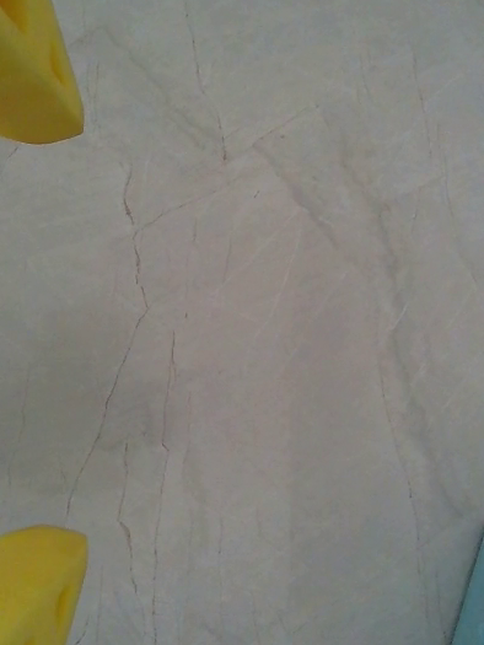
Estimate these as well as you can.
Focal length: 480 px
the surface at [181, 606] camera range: 19.5 centimetres.
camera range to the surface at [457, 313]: 24.0 centimetres.
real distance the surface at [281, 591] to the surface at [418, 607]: 6.3 centimetres.
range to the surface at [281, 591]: 20.3 centimetres.
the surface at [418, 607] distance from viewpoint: 21.1 centimetres.
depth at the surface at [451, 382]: 23.3 centimetres.
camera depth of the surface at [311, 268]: 23.0 centimetres.
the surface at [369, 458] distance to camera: 21.9 centimetres.
